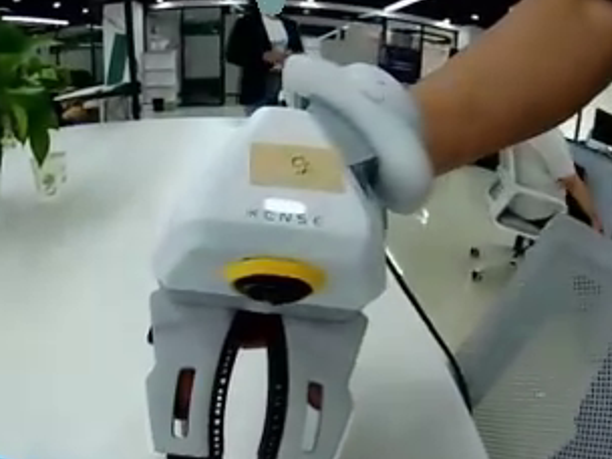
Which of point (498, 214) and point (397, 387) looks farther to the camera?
point (498, 214)

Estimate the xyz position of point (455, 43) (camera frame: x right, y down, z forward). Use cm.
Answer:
(224.6, -275.8, 553.2)

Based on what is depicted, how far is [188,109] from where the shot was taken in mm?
5699

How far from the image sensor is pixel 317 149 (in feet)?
0.385

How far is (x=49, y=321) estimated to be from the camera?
0.342 m

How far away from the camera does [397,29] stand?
553.9 cm

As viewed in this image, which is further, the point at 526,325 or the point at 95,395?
the point at 526,325

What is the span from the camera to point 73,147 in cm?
111.2

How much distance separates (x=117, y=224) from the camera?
0.569m

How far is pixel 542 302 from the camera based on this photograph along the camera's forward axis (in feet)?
0.991

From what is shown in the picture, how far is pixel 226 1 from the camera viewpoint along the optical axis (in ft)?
17.742

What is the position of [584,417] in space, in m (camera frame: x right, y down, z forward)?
(0.216, 0.122, 0.245)

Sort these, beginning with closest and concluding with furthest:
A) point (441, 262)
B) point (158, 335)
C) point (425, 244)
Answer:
point (158, 335), point (441, 262), point (425, 244)

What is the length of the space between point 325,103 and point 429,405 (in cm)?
25.6

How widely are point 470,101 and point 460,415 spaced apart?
8.70 inches

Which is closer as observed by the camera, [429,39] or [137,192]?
[137,192]

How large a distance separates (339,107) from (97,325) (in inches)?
12.68

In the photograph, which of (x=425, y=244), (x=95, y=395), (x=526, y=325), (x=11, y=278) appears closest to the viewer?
(x=95, y=395)

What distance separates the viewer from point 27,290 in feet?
1.270

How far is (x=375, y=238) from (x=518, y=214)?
2.142m

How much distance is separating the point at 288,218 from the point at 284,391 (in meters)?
0.079

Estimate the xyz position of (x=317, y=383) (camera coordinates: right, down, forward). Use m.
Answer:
(0.005, 0.058, 0.155)

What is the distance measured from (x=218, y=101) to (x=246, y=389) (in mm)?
6056
